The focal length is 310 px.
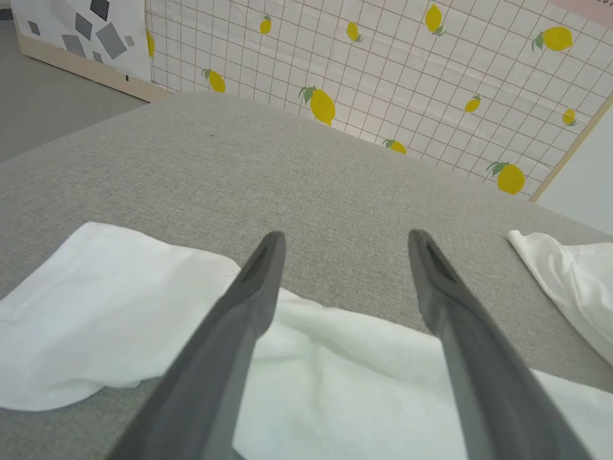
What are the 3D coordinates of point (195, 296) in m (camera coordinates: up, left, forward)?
(-0.039, 0.064, 0.189)

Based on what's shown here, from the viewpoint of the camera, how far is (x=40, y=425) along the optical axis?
13.7 cm

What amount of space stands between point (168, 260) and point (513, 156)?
931mm

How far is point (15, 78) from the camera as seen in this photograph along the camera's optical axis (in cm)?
103.9

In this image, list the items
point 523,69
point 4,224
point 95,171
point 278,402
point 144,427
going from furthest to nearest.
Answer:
point 523,69 → point 95,171 → point 4,224 → point 278,402 → point 144,427

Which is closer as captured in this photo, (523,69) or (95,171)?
(95,171)

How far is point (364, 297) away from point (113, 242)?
0.164 meters

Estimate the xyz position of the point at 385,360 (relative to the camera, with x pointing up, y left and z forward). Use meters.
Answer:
(-0.074, -0.045, 0.177)

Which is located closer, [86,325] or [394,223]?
[86,325]

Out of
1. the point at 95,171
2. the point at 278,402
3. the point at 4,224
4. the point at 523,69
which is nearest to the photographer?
the point at 278,402

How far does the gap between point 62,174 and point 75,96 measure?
102.5cm

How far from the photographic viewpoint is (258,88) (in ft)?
3.082

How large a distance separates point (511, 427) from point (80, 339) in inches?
7.32

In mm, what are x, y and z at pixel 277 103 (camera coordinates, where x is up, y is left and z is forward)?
(386, 87, 946)

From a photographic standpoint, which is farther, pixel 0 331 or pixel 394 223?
pixel 394 223

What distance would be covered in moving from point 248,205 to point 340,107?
733mm

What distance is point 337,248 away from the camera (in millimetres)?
236

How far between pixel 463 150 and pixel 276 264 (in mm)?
912

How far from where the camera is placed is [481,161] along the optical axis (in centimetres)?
85.2

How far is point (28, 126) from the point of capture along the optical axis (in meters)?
0.874

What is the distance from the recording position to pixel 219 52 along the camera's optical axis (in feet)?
2.989

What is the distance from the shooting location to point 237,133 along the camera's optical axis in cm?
34.6

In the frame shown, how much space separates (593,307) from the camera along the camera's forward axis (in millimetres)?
215
